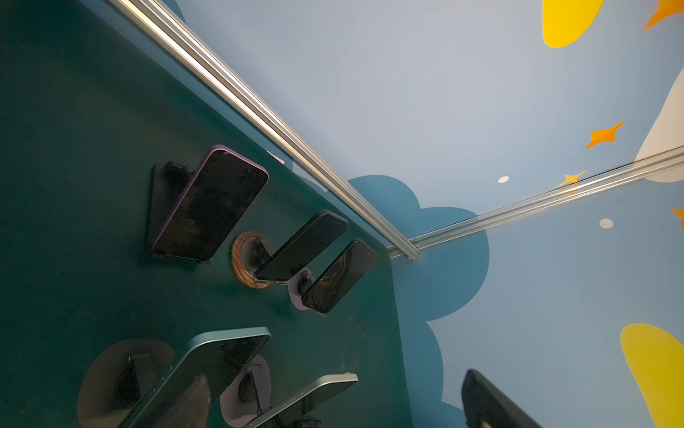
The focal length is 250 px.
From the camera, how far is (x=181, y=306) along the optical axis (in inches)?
11.83

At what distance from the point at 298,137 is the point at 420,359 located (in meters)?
0.715

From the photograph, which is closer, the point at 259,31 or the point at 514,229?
the point at 259,31

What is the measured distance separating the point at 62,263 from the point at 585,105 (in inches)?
32.62

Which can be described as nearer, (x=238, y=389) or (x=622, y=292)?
(x=238, y=389)

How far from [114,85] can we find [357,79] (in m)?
0.344

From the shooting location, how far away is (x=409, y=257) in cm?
92.6

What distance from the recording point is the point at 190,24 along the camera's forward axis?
1.204ft

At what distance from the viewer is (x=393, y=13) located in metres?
0.378

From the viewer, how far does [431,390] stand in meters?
0.720

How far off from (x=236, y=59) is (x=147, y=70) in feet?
0.411

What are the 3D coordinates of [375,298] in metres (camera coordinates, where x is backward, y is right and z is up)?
(-0.725, 0.097, -0.235)

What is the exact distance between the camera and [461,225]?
854mm

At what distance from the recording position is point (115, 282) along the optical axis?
0.844 ft

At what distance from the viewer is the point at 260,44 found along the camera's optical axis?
39.3 centimetres

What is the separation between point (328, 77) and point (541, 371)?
2.653ft

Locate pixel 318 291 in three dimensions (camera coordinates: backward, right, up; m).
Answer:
(-0.427, -0.041, -0.128)

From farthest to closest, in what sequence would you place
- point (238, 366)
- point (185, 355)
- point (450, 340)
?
point (450, 340), point (238, 366), point (185, 355)

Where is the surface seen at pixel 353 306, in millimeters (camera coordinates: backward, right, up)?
(-617, 28, -221)

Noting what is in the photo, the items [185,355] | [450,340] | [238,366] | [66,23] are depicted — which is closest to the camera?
[185,355]

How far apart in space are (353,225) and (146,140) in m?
0.531

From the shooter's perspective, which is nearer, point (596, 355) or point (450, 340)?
point (596, 355)

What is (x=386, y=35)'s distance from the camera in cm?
39.9
